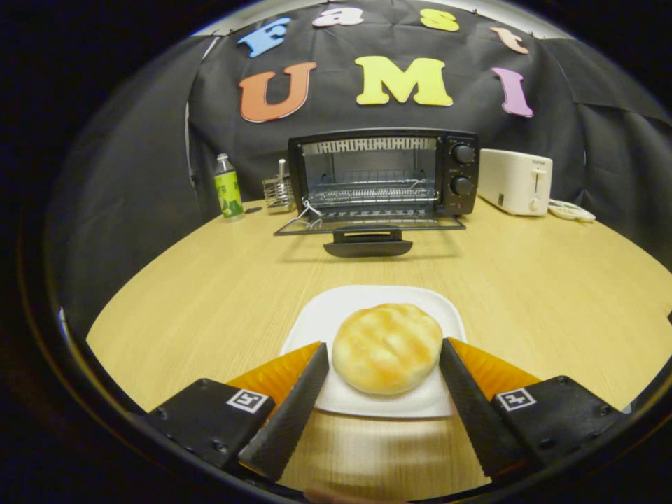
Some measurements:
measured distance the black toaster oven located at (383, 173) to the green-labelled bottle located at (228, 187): 41 cm
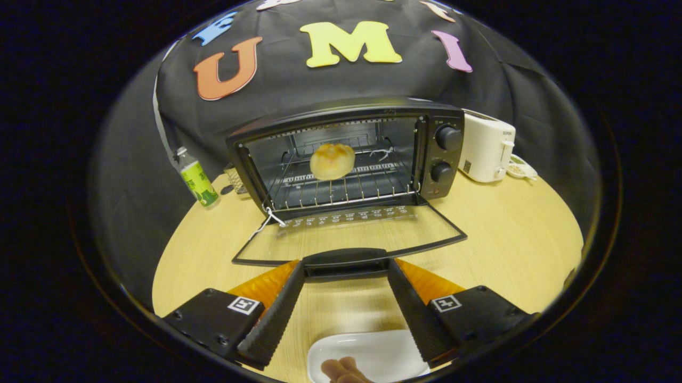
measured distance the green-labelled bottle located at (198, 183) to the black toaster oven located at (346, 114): 42 cm
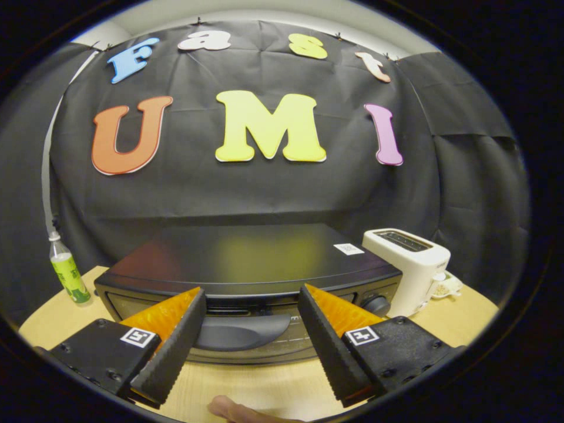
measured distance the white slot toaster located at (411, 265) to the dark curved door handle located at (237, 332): 29 cm
